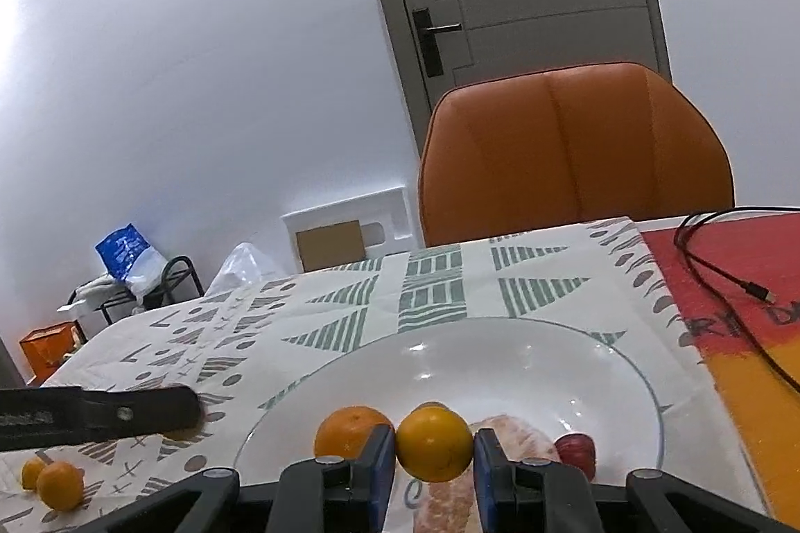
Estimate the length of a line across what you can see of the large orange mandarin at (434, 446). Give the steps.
Actual size: about 2.0 cm
Edges: (434, 405), (434, 482)
Size in the image = 482 - 405 = 77 px
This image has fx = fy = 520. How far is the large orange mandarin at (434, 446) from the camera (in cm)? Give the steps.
Depth = focal length * actual size / size in the image = 520 * 2.0 / 77 = 13.5 cm
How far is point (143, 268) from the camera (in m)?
1.776
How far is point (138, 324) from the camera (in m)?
0.593
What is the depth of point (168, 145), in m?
1.700
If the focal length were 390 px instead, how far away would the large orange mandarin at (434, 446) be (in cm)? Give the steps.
Depth = focal length * actual size / size in the image = 390 * 2.0 / 77 = 10.1 cm
